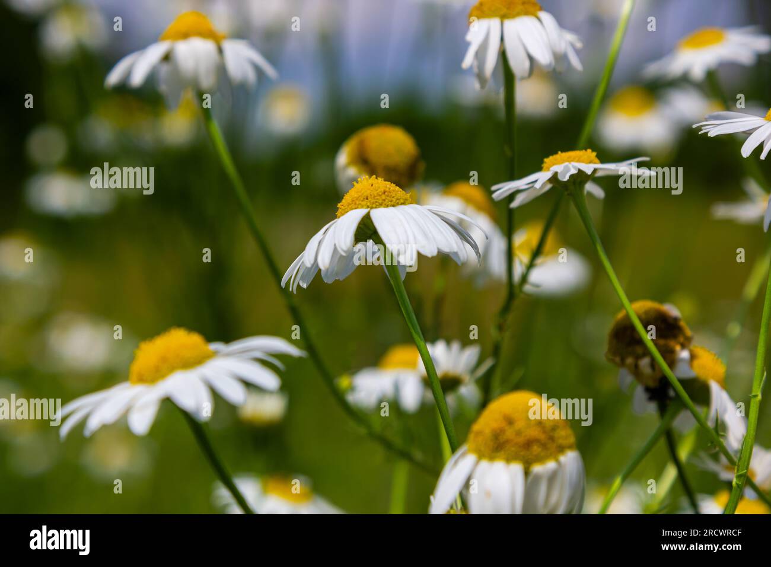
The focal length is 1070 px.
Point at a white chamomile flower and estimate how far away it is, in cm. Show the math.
Position in the image: (179, 380)
Endpoints: (61, 415), (300, 350)
Size in the image = √((300 - 61)² + (415 - 350)²) = 248 px
Actual size ≈ 2.4 cm
Distance = focal length · actual size / size in the image = 1070 · 2.4 / 248 = 10.4 cm
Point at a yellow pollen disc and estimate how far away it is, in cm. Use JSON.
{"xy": [519, 431], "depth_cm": 9.1}
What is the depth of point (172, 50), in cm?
12.2
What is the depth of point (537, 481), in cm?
9.0
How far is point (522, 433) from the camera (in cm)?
9.1
